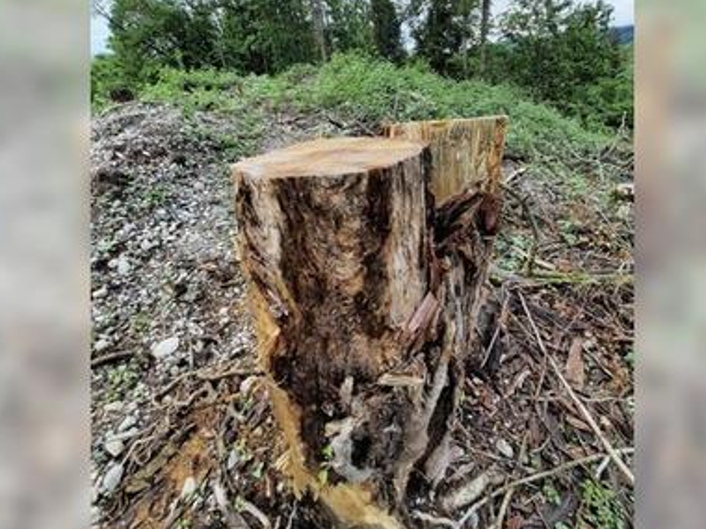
- Measure the width of the fallen branch at (576,398) from the image.
- Looks like 0.02 m.
- Report the point-to-point distance between the fallen branch at (576,398) and the log at (361,314).
- About 0.69 m apart.
- ok so the log at (361,314) and the fallen branch at (576,398), which one is further away from the camera in this shot
- The more distant is the fallen branch.
